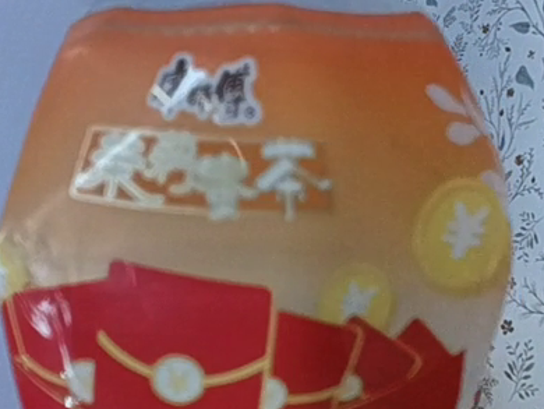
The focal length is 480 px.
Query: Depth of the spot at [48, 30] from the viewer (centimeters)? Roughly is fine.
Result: Depth: 63 cm.
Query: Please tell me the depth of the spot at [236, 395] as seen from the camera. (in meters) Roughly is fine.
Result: Roughly 0.04 m.
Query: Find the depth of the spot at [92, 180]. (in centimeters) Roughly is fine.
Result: That's 4 cm.
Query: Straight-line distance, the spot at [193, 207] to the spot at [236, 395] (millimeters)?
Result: The distance is about 18 mm.
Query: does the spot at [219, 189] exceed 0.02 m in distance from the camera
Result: yes
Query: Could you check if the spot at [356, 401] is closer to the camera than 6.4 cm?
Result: yes
